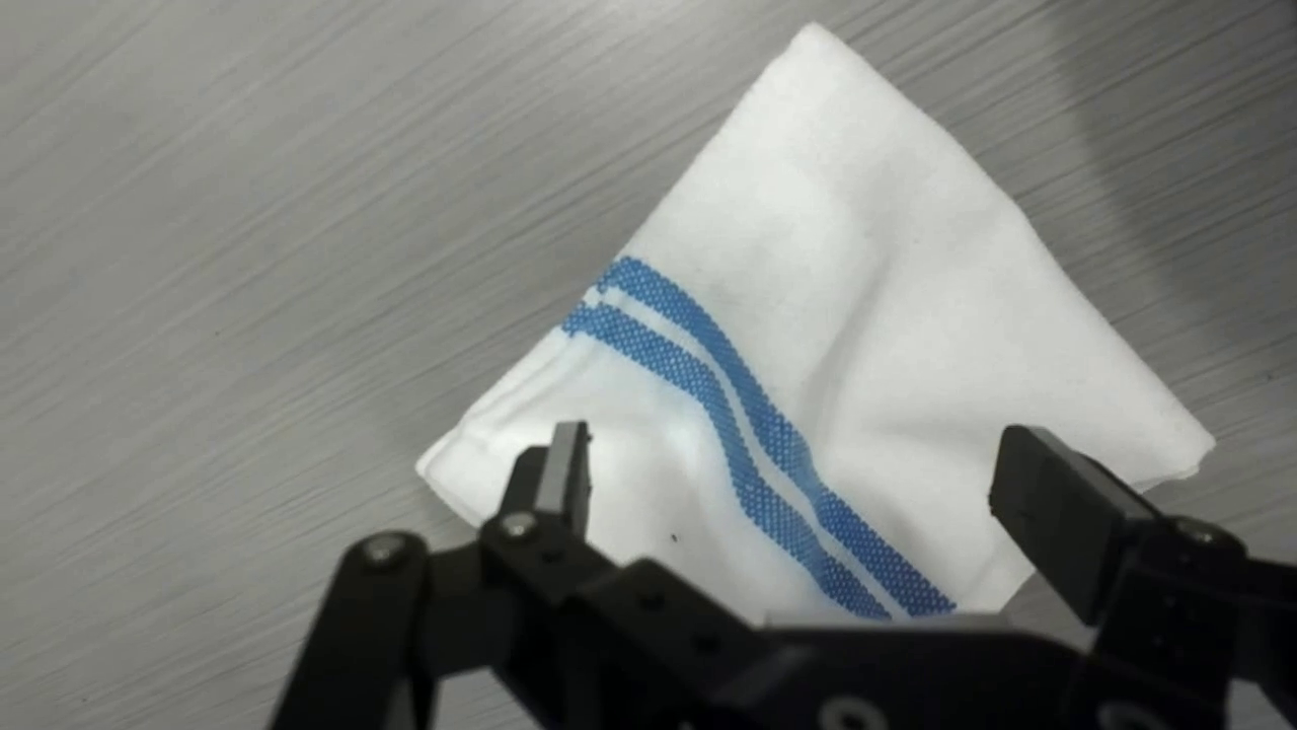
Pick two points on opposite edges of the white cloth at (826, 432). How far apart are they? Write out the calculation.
Real span ≈ 14.6 cm
Opposite edges: (622, 251), (1010, 596)
Apparent span = √((1010 - 622)² + (596 - 251)²) = 519 px
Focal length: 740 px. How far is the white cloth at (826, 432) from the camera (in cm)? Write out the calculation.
Depth = focal length × real span / apparent span = 740 × 14.6 / 519 = 20.8 cm
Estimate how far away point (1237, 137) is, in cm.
18.2
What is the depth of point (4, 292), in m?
0.248
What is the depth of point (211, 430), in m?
0.252
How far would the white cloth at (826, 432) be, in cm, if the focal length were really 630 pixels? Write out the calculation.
Depth = focal length × real span / apparent span = 630 × 14.6 / 519 = 17.7 cm
